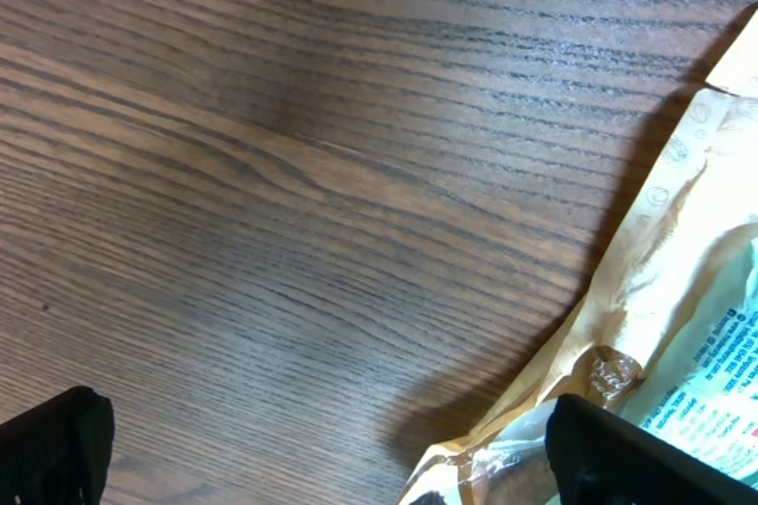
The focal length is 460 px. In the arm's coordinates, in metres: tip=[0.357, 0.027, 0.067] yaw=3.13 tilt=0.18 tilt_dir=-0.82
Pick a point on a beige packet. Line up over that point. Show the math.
Beige packet: pixel (702, 208)
Spot straight below the gripper: (348, 282)
Offset right in the picture ≈ 0.101 m
Offset up in the picture ≈ 0.035 m
Picture right, in the arm's axes = (cos(yaw), sin(yaw)) = (cos(3.13), sin(3.13)) = (-1.000, 0.012)
Picture up, in the arm's axes = (-sin(yaw), cos(yaw)) = (-0.012, -1.000)
Move = offset right · picture right + offset up · picture up = 0.101 · (-1.000, 0.012) + 0.035 · (-0.012, -1.000) = (-0.101, -0.034) m
Goal = tip + move = (0.357, 0.027) + (-0.101, -0.034) = (0.256, -0.007) m
Distance to move = √((-0.101)² + (-0.034)²) = 0.107 m
Already lined up (within 0.02 m)? 0.107 ≥ 0.02, so no
